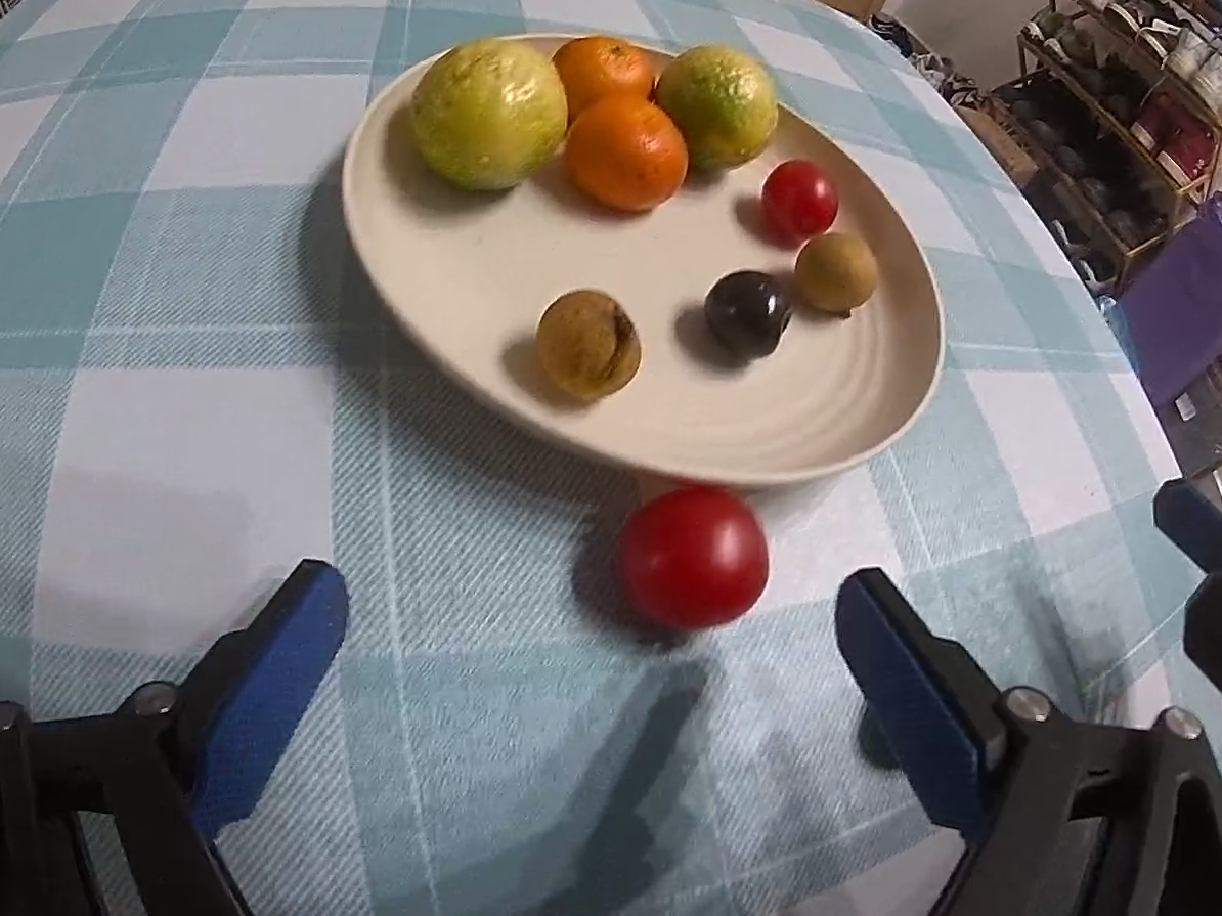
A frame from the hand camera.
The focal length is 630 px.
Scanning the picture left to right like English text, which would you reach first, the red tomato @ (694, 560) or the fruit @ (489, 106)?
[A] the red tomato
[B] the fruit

[B]

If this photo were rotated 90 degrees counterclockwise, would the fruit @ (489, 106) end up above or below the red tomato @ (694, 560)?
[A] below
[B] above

[A]

